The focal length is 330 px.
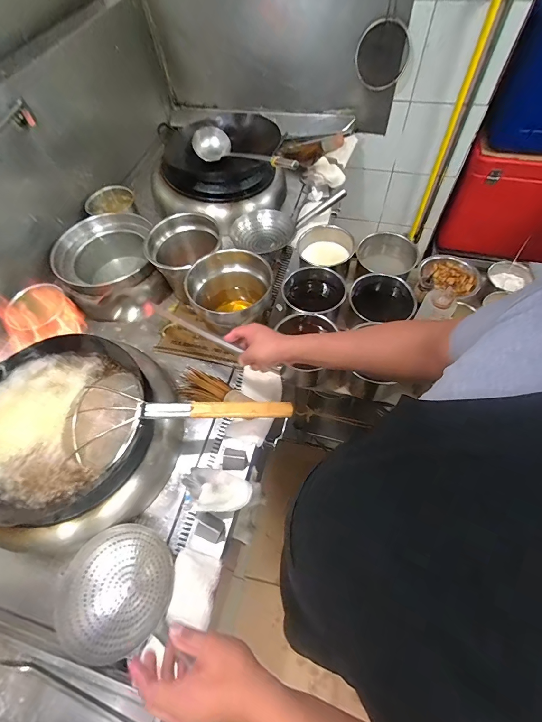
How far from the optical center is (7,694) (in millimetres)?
627

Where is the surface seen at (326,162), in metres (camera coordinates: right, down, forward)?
(0.203, -0.724, 1.214)

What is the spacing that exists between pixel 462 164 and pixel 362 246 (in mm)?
974

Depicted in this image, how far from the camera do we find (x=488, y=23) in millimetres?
1142

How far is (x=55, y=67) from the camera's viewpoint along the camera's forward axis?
126.2cm

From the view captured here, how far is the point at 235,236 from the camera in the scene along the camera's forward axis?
1.182m

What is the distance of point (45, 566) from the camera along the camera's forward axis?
30.02 inches

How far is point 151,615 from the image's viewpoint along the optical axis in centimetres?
69.1

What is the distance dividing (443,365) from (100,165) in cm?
172.7

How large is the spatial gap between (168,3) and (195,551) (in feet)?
6.075

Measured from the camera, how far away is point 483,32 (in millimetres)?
1166

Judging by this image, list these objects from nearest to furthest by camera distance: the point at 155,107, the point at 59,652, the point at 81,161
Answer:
1. the point at 59,652
2. the point at 81,161
3. the point at 155,107

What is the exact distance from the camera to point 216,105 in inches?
60.70

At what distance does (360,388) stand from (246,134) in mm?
1111

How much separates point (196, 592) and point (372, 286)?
2.794 feet

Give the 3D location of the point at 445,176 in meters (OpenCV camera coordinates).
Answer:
(0.827, -0.872, 1.576)

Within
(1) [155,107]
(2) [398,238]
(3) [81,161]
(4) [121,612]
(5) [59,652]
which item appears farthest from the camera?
(1) [155,107]

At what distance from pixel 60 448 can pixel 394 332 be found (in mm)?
744

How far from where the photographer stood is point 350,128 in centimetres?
137.9

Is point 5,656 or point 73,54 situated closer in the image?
point 5,656

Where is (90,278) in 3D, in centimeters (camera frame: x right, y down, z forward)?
(-61.3, -28.2, 113.4)

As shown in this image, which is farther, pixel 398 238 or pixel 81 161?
pixel 81 161
